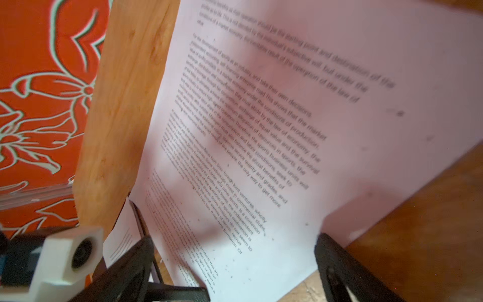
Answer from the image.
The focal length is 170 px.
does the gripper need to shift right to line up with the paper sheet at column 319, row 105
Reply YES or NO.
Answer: YES
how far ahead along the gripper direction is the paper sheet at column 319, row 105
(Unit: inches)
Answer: 1.2
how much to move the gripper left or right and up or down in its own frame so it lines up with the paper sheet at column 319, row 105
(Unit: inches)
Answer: right: 1.9, up: 2.5
